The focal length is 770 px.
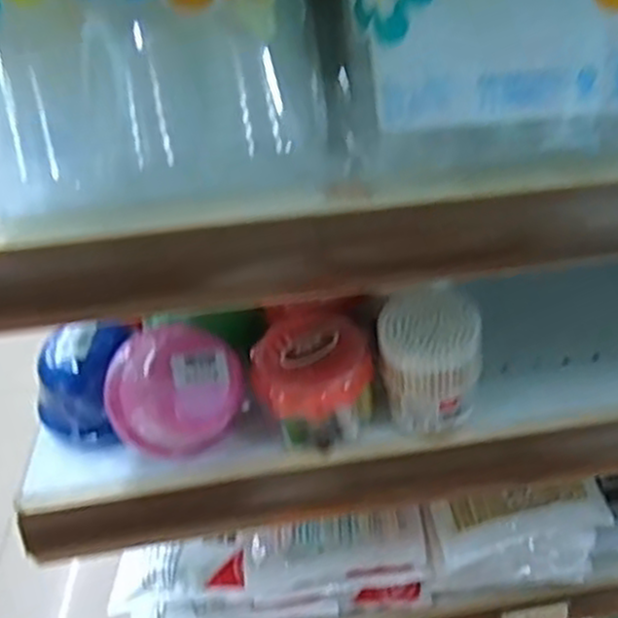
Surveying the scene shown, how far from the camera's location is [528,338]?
1.739 ft

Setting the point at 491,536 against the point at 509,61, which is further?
the point at 491,536

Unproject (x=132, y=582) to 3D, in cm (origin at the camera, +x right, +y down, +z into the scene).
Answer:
(-13.0, 21.3, 65.2)

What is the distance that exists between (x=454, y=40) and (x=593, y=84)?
0.216 feet

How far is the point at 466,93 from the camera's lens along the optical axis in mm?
334

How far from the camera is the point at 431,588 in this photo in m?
0.657

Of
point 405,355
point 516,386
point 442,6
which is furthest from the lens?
point 516,386

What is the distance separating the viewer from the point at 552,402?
534 mm

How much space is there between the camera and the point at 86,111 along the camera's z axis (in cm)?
36.0

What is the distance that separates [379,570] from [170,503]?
0.578ft

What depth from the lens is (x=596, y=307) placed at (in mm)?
522

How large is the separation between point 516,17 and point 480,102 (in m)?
0.040

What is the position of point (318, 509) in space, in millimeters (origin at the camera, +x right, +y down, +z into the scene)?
(12, 153, 605)

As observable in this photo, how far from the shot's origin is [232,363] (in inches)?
19.12

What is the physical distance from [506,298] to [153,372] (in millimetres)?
237

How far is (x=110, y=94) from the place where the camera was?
1.177 ft

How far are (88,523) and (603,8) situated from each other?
43.0 centimetres

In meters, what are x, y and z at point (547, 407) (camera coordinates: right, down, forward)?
(0.173, 0.071, 0.533)

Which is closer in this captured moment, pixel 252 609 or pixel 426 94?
pixel 426 94

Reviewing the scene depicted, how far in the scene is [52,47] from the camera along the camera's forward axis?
1.162 feet

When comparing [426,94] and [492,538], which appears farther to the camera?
[492,538]

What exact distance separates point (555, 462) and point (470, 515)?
0.080 metres

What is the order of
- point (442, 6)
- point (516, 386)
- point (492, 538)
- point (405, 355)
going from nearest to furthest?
point (442, 6)
point (405, 355)
point (516, 386)
point (492, 538)
